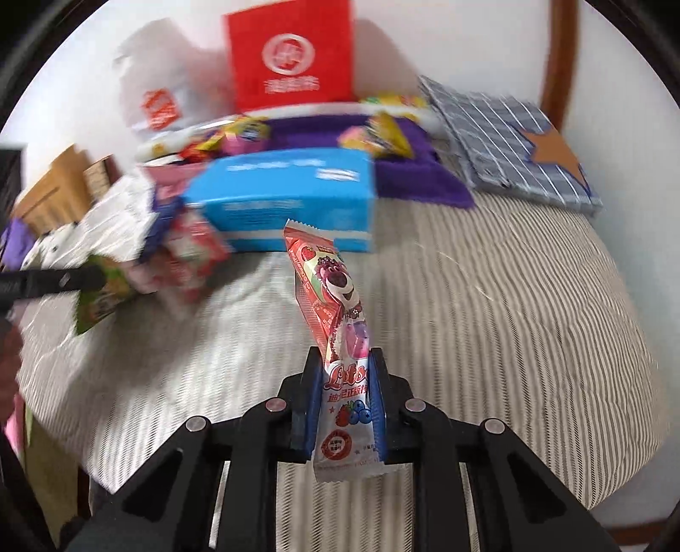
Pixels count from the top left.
Query: What's the distance from my viewpoint to the long pink strawberry-bear snack stick?
Result: roughly 11.6cm
